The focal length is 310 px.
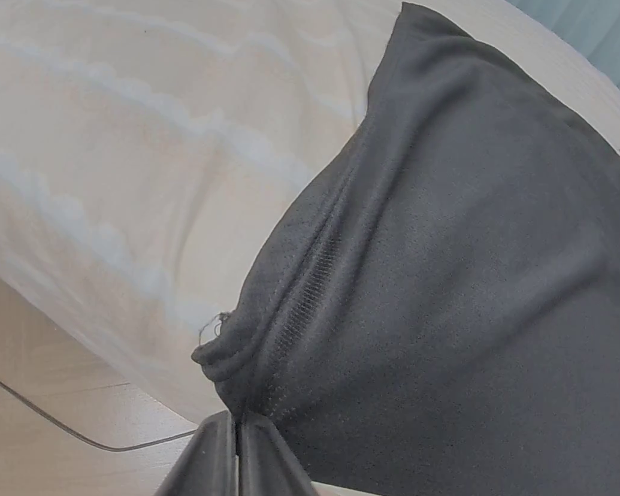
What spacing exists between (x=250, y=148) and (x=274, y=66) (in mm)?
75

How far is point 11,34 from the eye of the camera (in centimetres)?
14.2

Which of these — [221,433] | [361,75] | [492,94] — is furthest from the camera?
[492,94]

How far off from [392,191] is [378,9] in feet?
0.924

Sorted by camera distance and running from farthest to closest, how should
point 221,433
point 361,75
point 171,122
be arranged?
point 361,75 → point 171,122 → point 221,433

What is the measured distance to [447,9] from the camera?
41.7cm

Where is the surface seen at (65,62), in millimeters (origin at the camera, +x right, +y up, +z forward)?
(-147, 122, 140)

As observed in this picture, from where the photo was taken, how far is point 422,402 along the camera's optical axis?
13.3cm

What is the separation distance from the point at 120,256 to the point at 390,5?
1.356ft

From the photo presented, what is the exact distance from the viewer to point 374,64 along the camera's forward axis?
220mm

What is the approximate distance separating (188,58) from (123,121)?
0.220 feet

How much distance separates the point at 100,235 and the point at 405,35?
31.8 cm

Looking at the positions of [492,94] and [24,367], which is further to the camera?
[24,367]

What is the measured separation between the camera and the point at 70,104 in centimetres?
12.7

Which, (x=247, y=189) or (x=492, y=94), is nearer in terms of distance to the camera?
(x=247, y=189)

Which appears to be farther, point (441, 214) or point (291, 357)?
point (441, 214)

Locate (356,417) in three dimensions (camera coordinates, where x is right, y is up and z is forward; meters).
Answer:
(0.022, -0.070, 0.121)

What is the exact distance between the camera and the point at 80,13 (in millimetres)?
172

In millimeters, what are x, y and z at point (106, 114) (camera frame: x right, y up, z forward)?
(-101, 71, 130)

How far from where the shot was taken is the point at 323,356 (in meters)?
0.119

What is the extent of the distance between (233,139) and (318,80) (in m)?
0.083

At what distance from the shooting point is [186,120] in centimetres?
13.9

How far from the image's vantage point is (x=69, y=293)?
135 millimetres
